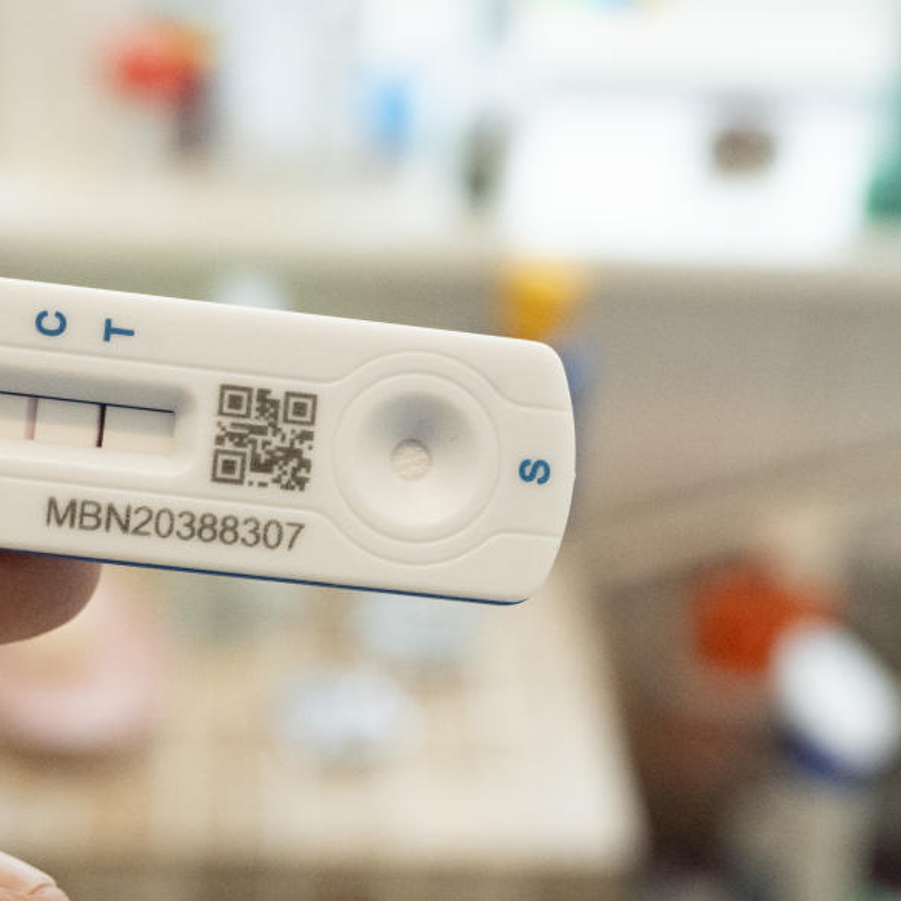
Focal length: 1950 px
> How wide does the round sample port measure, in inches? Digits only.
0.5
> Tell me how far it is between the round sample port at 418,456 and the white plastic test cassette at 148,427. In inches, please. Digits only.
0.9
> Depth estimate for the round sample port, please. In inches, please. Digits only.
6.3
